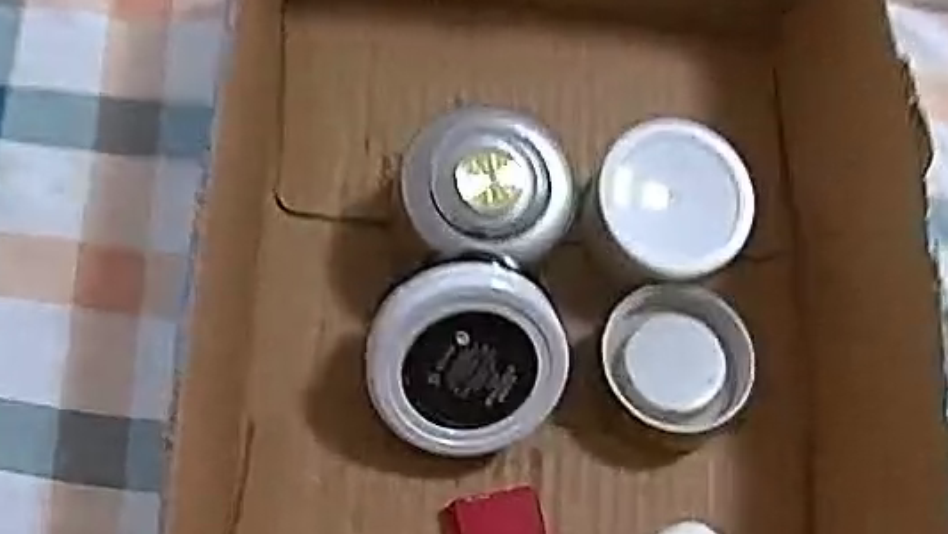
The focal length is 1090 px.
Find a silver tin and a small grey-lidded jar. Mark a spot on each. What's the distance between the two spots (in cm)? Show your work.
Silver tin: pixel (488, 186), depth: about 44.2 cm
Small grey-lidded jar: pixel (678, 355), depth: about 43.2 cm
Difference across the image: about 10.5 cm
Depth difference = 44.2 - 43.2 = 1.0 cm
Distance = sqrt(difference across the image^2 + depth difference^2) = sqrt(10.5^2 + 1.0^2) = 10.5 cm
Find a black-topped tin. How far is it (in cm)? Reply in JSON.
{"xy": [466, 376], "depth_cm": 41.2}
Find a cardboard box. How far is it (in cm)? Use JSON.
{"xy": [208, 355], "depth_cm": 37.5}
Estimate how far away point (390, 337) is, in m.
0.409
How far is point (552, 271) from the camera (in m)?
0.467
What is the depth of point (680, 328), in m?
0.435
